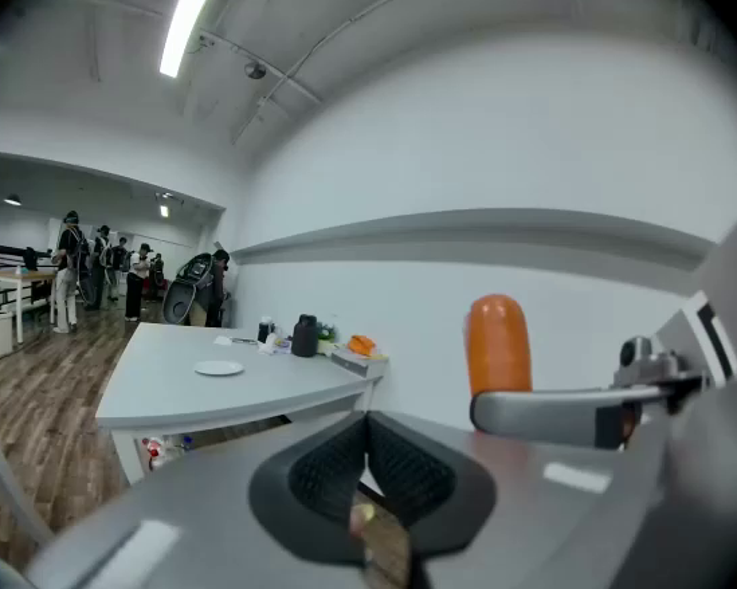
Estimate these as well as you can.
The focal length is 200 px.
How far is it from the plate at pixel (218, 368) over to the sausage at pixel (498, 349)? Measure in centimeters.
81 cm

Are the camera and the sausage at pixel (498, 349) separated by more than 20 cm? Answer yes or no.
no

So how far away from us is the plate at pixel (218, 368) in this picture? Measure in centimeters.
59 cm

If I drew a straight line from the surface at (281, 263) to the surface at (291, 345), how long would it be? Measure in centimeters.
98 cm

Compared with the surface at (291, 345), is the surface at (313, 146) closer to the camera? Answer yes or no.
no

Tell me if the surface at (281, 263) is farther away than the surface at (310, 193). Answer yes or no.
yes

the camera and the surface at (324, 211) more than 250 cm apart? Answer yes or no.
no

